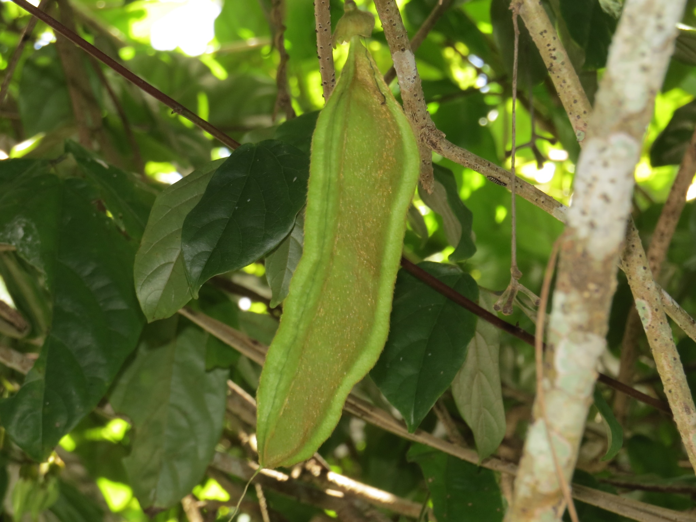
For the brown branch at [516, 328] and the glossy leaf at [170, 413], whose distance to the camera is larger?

The glossy leaf

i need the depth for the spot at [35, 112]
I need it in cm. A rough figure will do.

58 cm

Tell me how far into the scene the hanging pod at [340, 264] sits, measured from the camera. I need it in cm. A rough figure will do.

30 cm

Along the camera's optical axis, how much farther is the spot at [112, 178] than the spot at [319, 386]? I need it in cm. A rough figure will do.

10 cm

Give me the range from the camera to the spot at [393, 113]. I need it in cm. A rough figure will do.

31 cm

